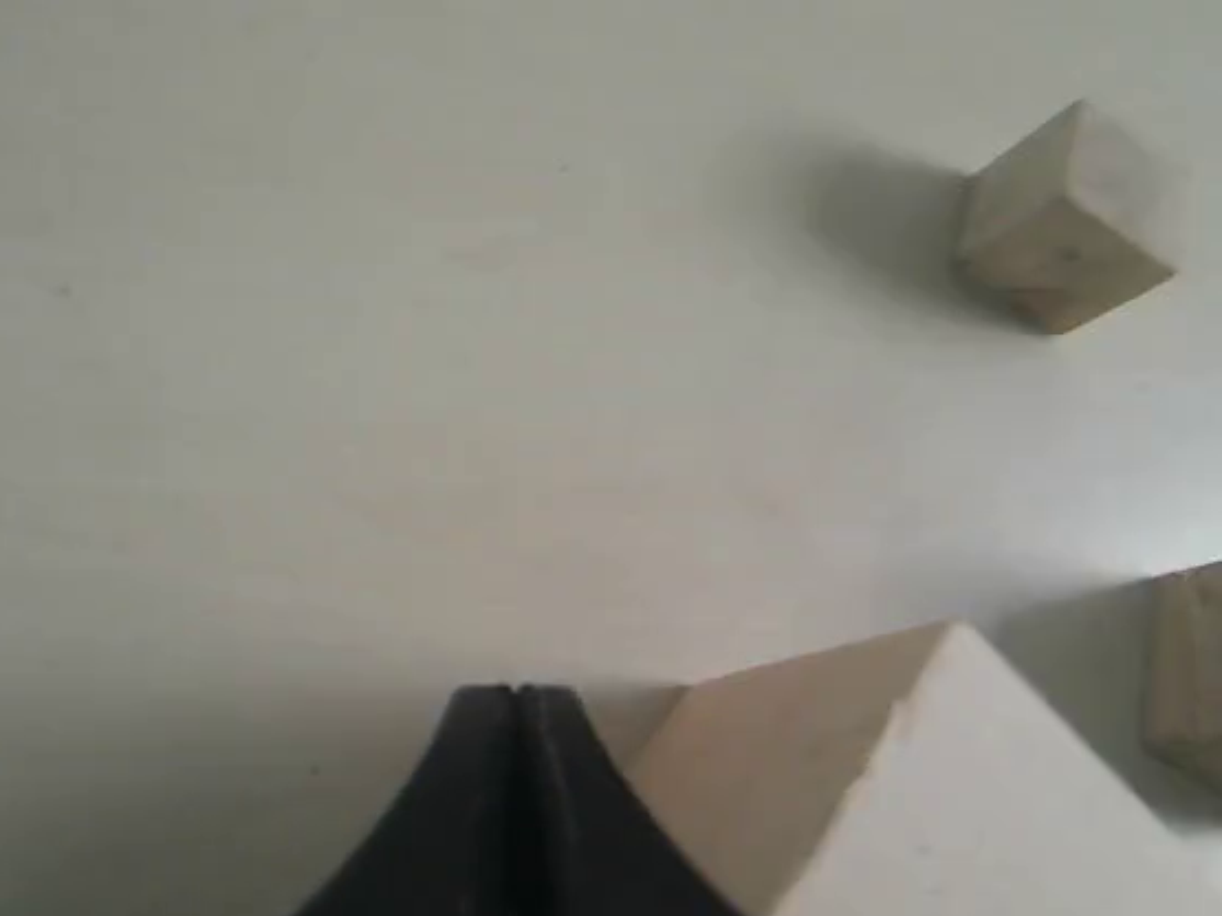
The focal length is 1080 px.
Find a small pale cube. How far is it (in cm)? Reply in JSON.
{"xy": [1062, 219], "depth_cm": 27.6}
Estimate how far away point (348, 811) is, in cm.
20.0
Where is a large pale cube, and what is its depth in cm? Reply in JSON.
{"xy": [958, 859], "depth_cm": 14.4}
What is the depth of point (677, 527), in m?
0.24
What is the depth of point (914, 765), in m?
0.15
